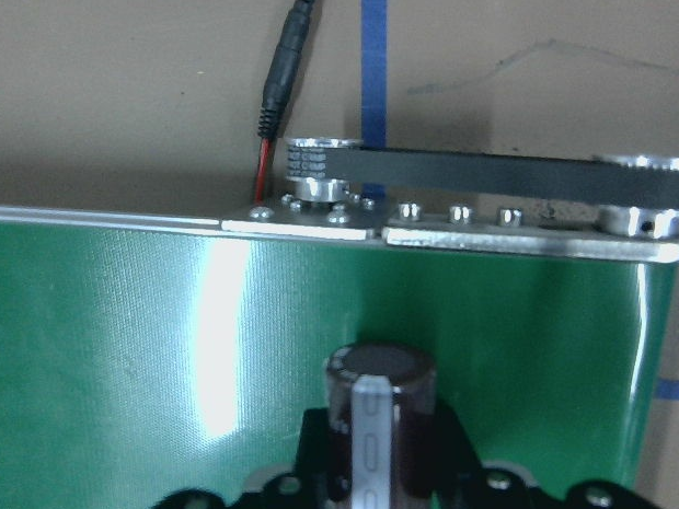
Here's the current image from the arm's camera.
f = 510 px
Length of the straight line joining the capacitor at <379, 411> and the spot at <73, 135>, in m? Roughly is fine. 0.19
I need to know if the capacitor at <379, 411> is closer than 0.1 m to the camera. No.
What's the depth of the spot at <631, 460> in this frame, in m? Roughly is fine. 0.15
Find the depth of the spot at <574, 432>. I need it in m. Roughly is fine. 0.15
